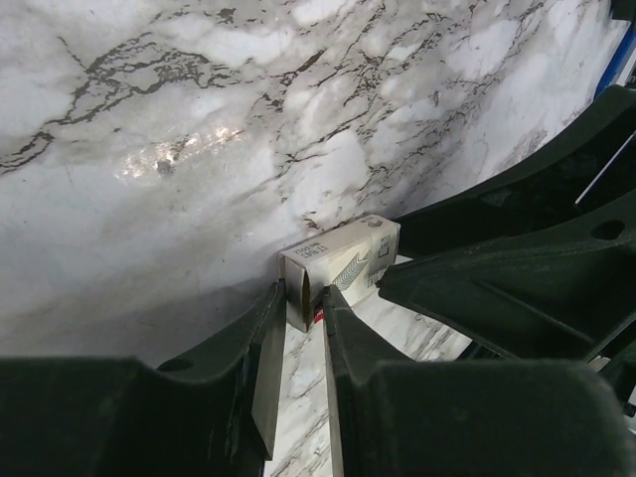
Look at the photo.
In this picture, how far from the camera is the spot at pixel (x=552, y=130)?
1. 70 cm
2. 34 cm
3. 287 cm
4. 141 cm
=> 2
Now find how far the spot at pixel (x=340, y=272) is from the spot at pixel (x=199, y=235).
1. 6 cm
2. 9 cm
=> 1
In terms of depth, which comes first from the camera: the spot at pixel (x=199, y=235) or the spot at pixel (x=340, y=272)?
1. the spot at pixel (x=340, y=272)
2. the spot at pixel (x=199, y=235)
=> 2
